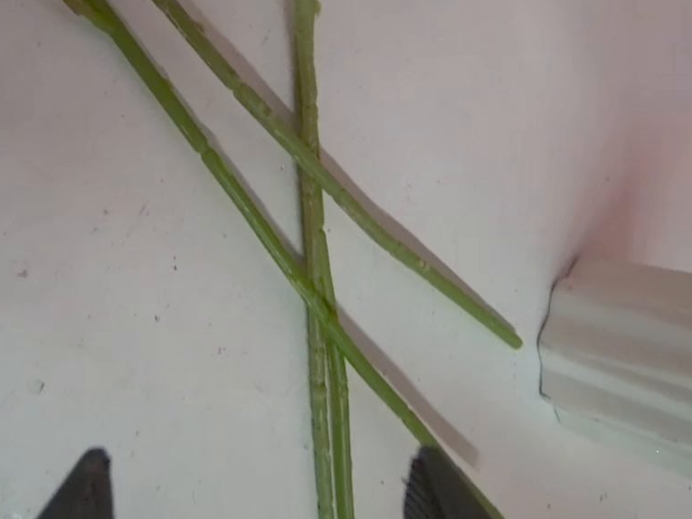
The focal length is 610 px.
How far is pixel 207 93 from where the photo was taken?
0.566 feet

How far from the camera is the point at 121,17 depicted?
150mm

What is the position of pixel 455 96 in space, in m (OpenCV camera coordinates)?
(0.043, -0.063, 0.249)

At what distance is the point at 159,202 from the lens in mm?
168

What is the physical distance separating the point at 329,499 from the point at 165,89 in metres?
0.145

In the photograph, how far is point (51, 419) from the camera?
0.158 metres

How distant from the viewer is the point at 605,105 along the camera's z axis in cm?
33.1

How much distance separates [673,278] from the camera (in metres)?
0.297

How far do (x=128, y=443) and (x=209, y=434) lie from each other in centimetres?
2.6

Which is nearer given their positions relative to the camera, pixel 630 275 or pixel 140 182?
pixel 140 182

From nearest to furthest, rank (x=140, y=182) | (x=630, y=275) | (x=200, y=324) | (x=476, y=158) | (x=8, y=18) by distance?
(x=8, y=18) < (x=140, y=182) < (x=200, y=324) < (x=476, y=158) < (x=630, y=275)

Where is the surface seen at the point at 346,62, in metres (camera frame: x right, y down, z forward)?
(0.000, -0.065, 0.207)

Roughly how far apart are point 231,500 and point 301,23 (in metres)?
0.143

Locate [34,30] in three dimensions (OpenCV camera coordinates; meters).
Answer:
(-0.078, -0.053, 0.136)

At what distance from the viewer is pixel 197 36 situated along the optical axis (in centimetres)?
15.3

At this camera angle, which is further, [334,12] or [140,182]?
[334,12]

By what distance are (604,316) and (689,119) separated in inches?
7.11

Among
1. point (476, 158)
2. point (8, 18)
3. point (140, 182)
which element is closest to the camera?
point (8, 18)

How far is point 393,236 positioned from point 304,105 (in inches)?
2.20

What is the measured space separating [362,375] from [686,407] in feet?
0.447

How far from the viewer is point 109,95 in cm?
15.2

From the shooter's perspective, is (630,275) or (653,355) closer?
(653,355)

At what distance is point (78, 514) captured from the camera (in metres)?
0.082
